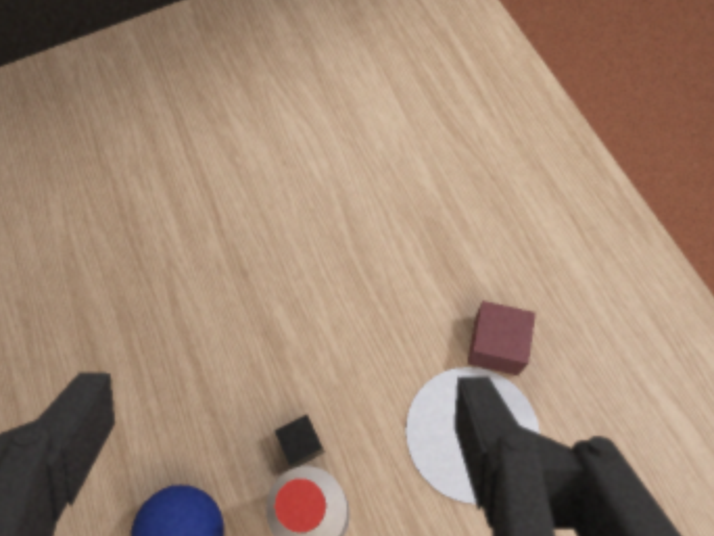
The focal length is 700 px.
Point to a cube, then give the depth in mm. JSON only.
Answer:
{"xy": [299, 441], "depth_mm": 539}

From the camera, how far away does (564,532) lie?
541 mm

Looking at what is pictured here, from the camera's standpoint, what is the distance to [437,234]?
2.071ft

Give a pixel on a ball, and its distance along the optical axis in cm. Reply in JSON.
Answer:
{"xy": [176, 534], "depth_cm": 48.1}

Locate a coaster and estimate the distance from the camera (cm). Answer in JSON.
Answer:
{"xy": [437, 430], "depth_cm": 56.5}

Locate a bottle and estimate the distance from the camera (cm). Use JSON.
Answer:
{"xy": [307, 509], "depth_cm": 42.1}

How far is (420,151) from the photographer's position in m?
0.663

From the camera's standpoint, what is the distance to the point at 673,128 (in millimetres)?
1631

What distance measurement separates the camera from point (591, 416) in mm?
572

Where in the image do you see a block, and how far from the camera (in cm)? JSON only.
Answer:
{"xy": [502, 338], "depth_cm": 55.2}

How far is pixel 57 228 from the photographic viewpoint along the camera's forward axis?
2.100 feet

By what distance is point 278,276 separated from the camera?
619 millimetres
